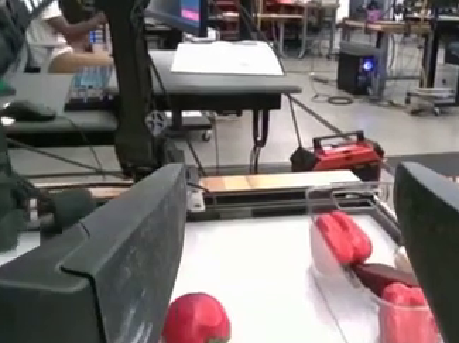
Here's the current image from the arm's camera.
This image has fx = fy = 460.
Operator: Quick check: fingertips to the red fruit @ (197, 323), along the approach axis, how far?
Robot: 9.6 in
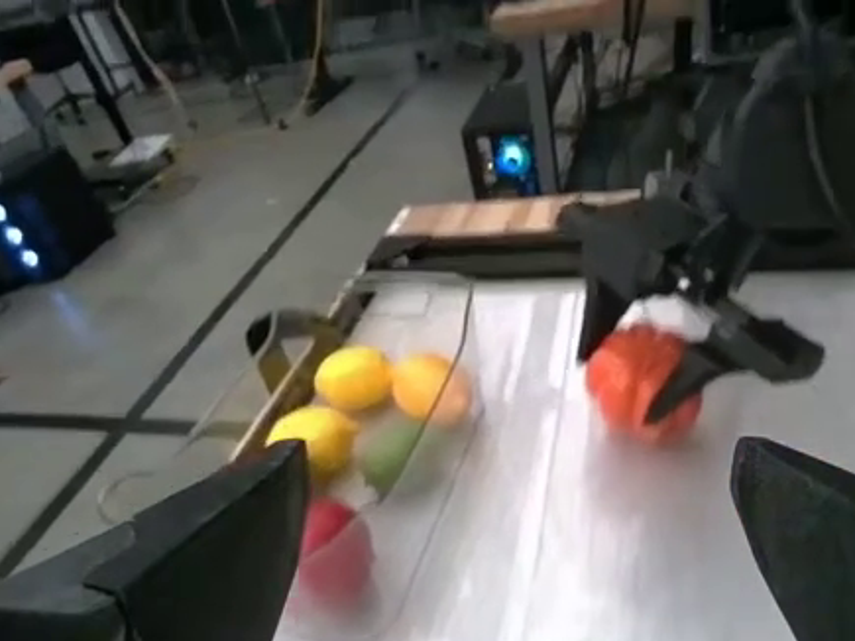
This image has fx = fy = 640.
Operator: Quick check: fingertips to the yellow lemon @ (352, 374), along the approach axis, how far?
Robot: 15.3 in
